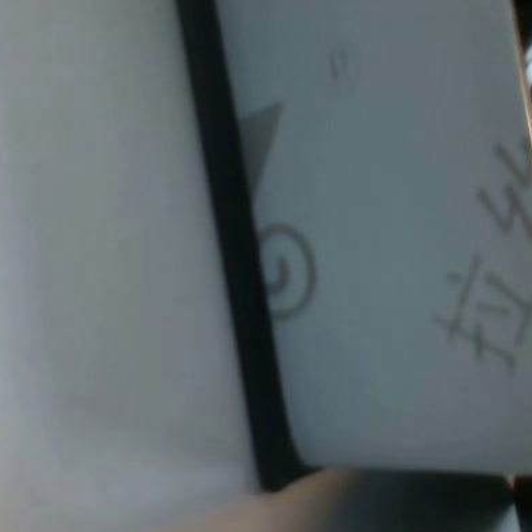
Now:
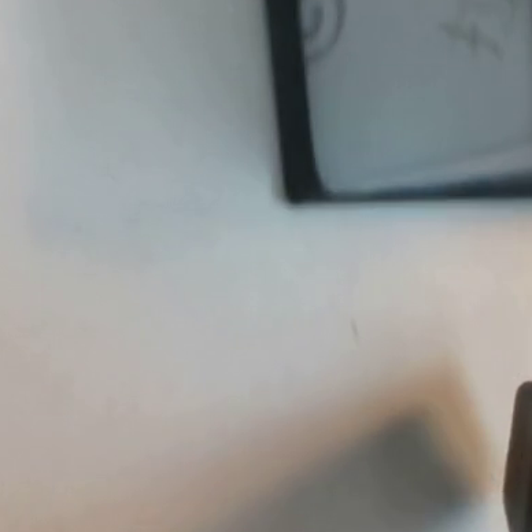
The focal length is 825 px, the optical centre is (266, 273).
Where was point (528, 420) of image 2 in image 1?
on the gripper
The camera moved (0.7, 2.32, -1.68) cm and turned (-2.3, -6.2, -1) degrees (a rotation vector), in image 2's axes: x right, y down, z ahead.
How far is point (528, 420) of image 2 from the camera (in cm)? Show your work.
Same point in image 1: it moves with the camera, so can't triangulate
Depth: about 11.1 cm
